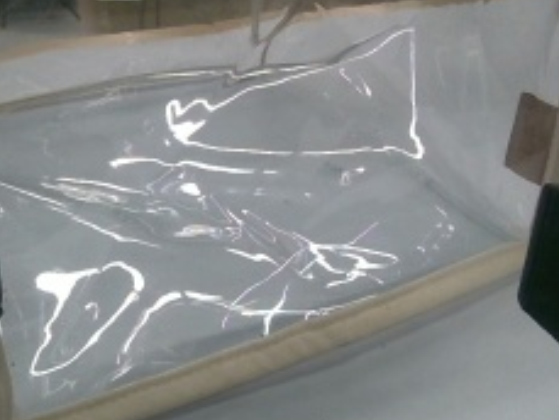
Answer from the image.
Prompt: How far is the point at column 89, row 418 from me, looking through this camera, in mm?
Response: 141 millimeters

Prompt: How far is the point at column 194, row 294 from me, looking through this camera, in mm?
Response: 194 millimeters

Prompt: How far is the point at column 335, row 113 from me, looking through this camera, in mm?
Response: 328 millimeters

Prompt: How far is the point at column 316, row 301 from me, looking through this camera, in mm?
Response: 199 millimeters

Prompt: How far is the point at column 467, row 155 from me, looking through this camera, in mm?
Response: 294 millimeters

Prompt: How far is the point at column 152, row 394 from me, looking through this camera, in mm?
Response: 149 millimeters

